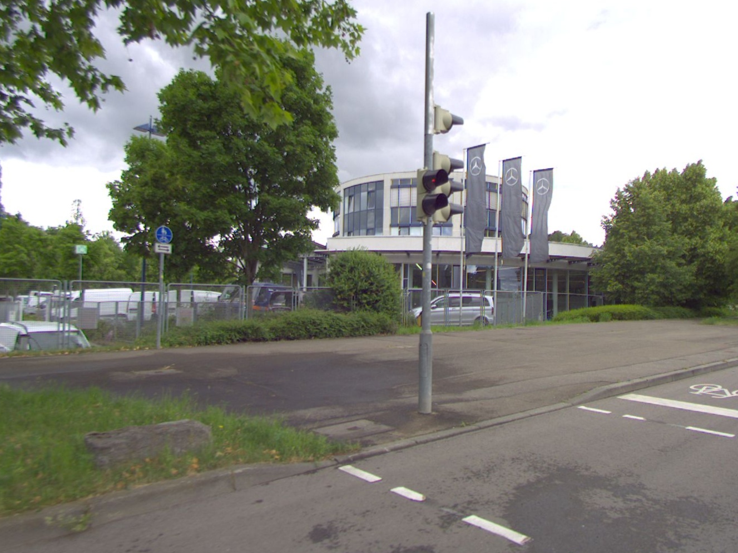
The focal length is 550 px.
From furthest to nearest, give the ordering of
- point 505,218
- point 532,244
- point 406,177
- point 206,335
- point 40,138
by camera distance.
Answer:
point 406,177 → point 532,244 → point 505,218 → point 206,335 → point 40,138

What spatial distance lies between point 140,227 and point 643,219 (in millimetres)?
30265

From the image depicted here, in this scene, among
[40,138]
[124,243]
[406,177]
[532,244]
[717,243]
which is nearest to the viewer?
[40,138]

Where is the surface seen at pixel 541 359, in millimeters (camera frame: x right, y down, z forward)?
(3551, 1641, 11374)

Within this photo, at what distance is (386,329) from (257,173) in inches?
259

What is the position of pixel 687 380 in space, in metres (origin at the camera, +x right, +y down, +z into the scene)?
(5.45, 1.73, 9.45)

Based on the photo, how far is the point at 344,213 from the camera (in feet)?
181

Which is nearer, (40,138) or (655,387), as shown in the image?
(40,138)

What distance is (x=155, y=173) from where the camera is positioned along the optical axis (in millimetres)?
17016

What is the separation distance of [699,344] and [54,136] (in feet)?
50.9

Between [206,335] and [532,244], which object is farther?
[532,244]

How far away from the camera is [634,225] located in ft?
118

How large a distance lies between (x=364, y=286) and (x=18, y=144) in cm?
1214

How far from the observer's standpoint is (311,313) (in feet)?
56.1

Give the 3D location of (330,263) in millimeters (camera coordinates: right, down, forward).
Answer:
(-1422, -442, 20202)

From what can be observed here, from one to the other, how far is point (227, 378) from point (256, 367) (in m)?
1.30

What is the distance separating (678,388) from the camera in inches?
340

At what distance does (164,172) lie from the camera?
17092mm

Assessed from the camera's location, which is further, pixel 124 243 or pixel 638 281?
pixel 638 281

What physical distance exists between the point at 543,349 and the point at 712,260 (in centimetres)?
3223

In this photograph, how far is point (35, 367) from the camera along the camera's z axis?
31.5ft

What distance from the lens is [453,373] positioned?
31.2ft

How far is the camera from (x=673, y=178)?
137 feet
